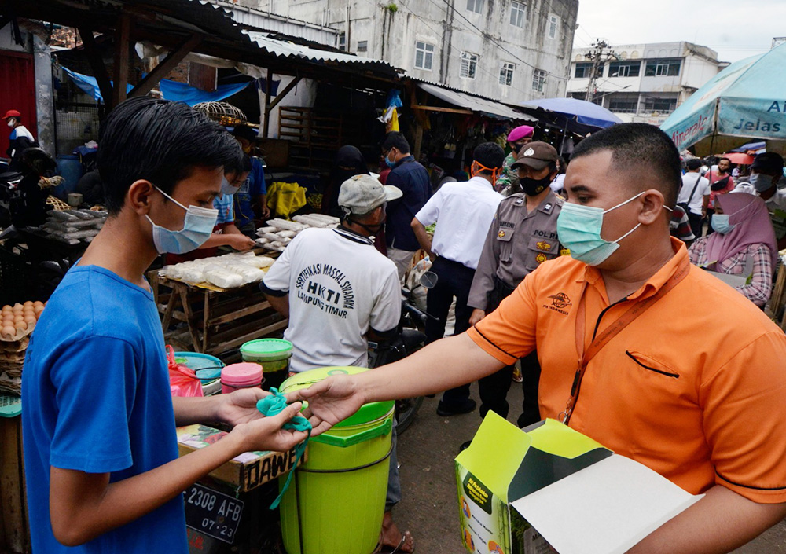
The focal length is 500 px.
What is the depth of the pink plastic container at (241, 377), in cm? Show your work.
Edge pixels: (220, 380), (262, 372)
Actual span ≈ 20.0 cm
Span in pixels = √((262 - 220)² + (380 - 372)²) = 43 px
Depth = focal length × actual span / span in pixels = 500 × 20.0 / 43 = 232.6 cm
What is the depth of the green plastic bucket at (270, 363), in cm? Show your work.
Edge pixels: (239, 350), (292, 350)
Actual span ≈ 28.3 cm
Span in pixels = 292 - 239 = 53 px
Depth = focal length × actual span / span in pixels = 500 × 28.3 / 53 = 267.0 cm
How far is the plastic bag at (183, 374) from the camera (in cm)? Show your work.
Edge pixels: (169, 345), (175, 396)
Actual span ≈ 24.0 cm
Span in pixels = √((175 - 169)² + (396 - 345)²) = 51 px
Depth = focal length × actual span / span in pixels = 500 × 24.0 / 51 = 235.3 cm
